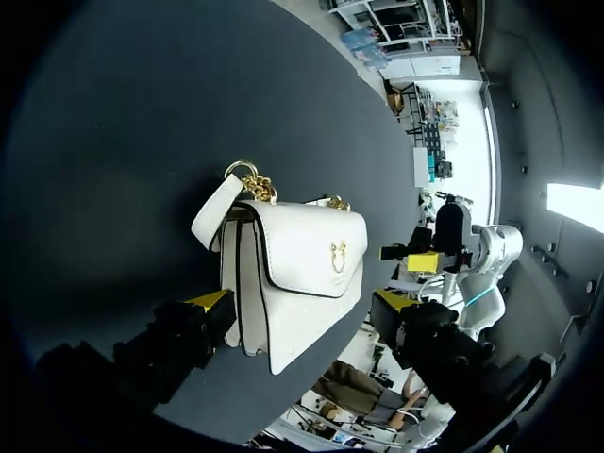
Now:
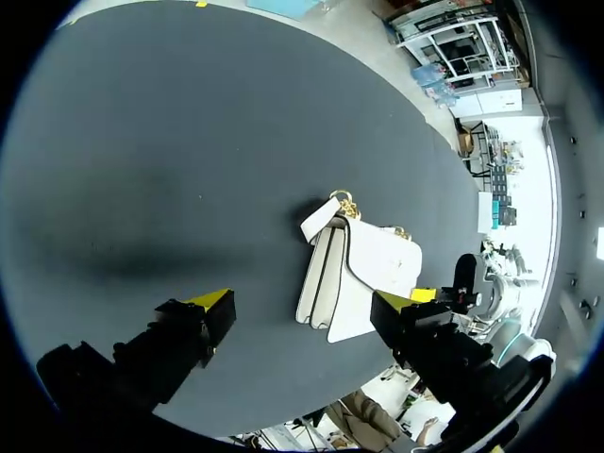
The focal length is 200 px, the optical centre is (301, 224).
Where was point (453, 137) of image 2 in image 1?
[384, 96]
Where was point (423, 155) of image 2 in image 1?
[355, 110]
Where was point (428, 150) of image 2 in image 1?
[361, 105]
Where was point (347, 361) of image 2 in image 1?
[303, 356]
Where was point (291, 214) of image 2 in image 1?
[179, 208]
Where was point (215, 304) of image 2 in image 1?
on the gripper
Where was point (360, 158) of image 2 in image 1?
[273, 114]
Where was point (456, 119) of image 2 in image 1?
[385, 80]
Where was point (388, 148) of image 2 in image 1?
[312, 102]
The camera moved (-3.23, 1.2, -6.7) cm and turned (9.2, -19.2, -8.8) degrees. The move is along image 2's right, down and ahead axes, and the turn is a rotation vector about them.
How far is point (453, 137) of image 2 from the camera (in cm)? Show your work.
Same point in image 1: (384, 96)
Lens distortion: too large to triangulate
Estimated depth ≈ 312.3 cm
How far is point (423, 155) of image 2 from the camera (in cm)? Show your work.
Same point in image 1: (355, 110)
Lens distortion: too large to triangulate
Estimated depth ≈ 40.8 cm
